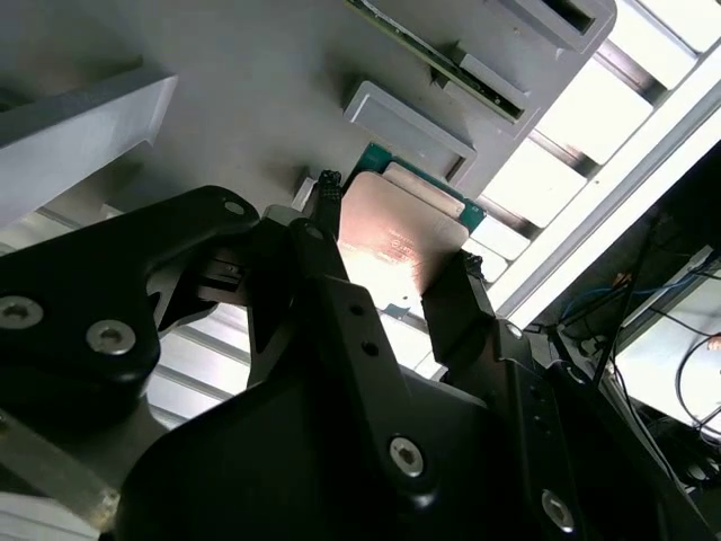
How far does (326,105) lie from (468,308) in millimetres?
110

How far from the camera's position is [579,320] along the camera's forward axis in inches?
49.85

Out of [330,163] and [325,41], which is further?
[330,163]

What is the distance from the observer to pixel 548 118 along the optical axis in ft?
0.653

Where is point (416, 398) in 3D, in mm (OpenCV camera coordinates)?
(11, 24, 82)

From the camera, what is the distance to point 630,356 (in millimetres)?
1214

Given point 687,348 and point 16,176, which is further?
point 687,348

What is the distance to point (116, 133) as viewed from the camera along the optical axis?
0.533 feet

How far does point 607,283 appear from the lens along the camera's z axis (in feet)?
4.135

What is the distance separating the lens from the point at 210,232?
97 millimetres

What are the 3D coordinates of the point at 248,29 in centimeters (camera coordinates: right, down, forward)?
(-4.4, -9.5, 17.7)

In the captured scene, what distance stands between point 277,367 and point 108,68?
16.6cm

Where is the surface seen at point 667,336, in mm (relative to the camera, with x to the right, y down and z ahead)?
(818, 180, 1171)

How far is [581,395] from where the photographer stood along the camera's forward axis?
0.102 meters

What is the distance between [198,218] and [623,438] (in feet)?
0.335

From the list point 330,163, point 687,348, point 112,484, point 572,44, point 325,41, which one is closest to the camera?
point 112,484

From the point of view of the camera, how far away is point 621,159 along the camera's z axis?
0.684 ft

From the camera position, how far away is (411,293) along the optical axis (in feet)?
0.514

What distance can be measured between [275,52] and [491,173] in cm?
10.8

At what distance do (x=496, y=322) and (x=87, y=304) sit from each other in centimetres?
9.6

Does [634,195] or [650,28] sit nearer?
[650,28]

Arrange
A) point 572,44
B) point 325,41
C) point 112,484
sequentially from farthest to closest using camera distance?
point 325,41
point 572,44
point 112,484

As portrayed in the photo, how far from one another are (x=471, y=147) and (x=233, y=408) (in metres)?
0.165
